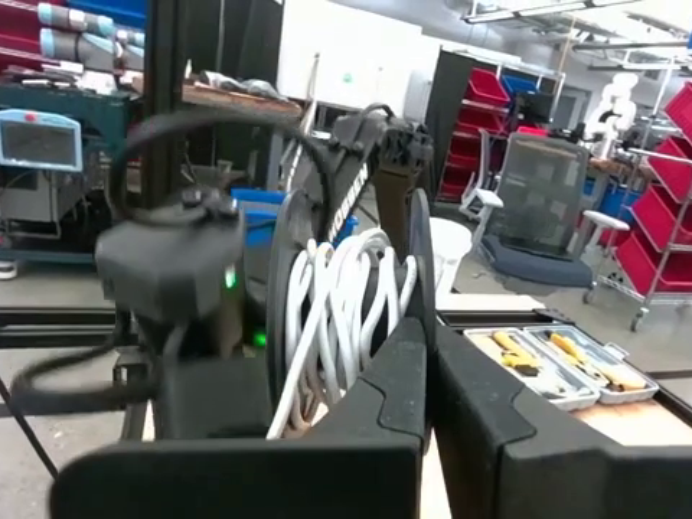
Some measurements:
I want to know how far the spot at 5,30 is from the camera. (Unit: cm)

330.9

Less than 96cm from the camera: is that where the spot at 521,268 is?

No

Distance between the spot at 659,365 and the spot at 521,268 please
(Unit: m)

1.161

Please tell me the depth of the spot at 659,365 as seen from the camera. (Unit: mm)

2509

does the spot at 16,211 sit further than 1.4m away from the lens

Yes

